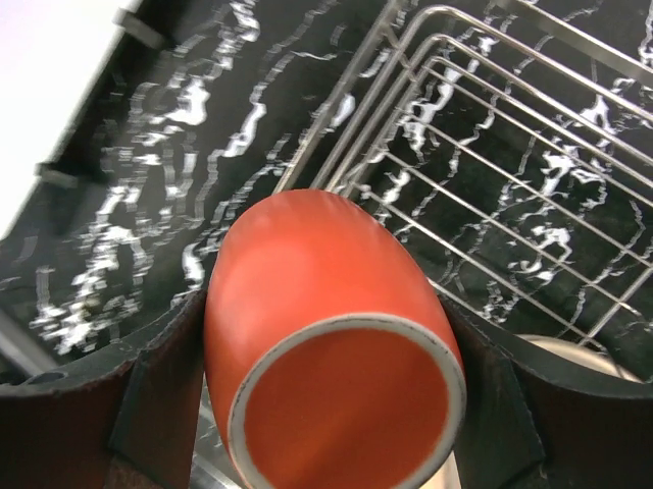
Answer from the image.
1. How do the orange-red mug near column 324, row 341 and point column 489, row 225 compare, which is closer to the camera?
orange-red mug near column 324, row 341
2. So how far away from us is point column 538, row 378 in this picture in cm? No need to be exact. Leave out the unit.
8
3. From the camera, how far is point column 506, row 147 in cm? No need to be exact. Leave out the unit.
28
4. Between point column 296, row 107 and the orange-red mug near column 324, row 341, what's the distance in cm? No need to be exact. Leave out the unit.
26
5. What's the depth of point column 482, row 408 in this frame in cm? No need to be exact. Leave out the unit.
11
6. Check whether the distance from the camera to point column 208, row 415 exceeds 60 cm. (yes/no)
No.
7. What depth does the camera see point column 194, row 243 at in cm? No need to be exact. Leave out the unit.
35
